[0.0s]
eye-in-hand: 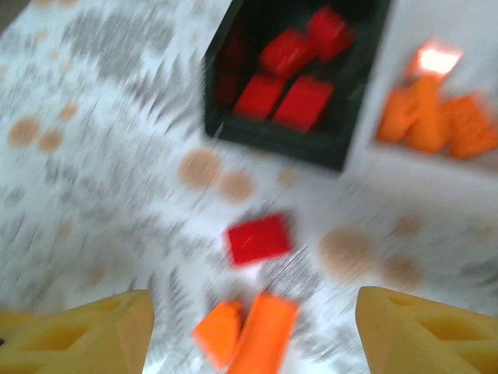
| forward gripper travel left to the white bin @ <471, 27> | 24.8 cm |
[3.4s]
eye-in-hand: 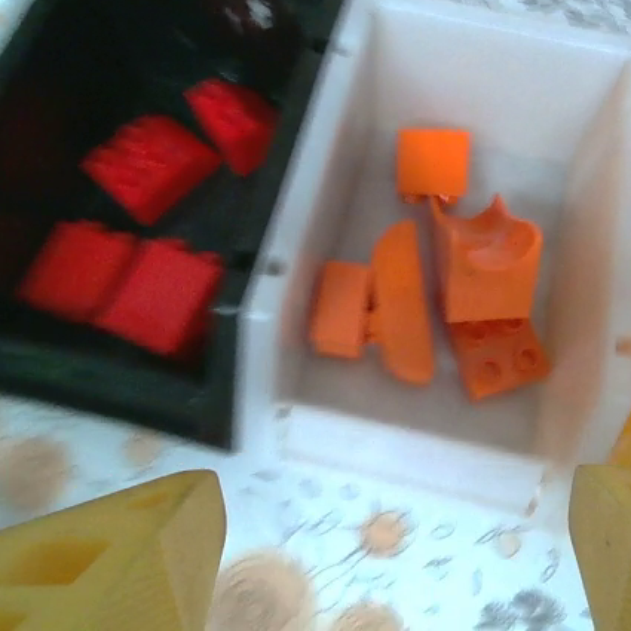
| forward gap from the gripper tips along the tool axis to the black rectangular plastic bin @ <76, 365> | 10.1 cm |
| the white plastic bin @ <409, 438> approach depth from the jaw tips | 8.5 cm |
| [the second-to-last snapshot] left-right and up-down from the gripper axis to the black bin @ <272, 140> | 1.7 cm right / 0.4 cm up |
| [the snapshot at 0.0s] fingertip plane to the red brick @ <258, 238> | 12.4 cm |
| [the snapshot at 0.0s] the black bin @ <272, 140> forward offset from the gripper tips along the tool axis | 16.1 cm |
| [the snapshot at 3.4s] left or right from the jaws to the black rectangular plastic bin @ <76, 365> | left |
